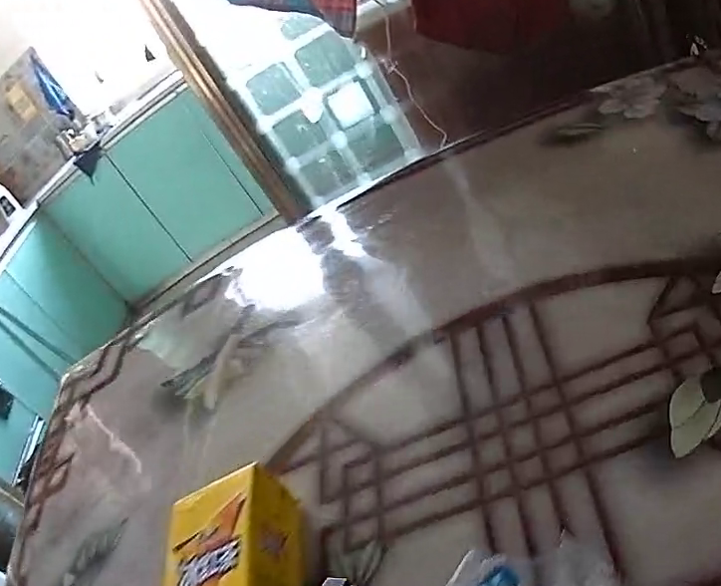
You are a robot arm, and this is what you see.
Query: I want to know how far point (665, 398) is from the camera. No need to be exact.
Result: Maybe 22 centimetres.
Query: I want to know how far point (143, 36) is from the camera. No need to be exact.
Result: Maybe 262 centimetres.
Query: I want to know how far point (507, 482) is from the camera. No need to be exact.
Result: Maybe 23 centimetres.
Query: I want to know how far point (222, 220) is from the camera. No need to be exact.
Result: Maybe 265 centimetres.
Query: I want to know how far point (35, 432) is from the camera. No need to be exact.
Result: Maybe 198 centimetres.
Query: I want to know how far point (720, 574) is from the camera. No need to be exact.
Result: Maybe 16 centimetres.
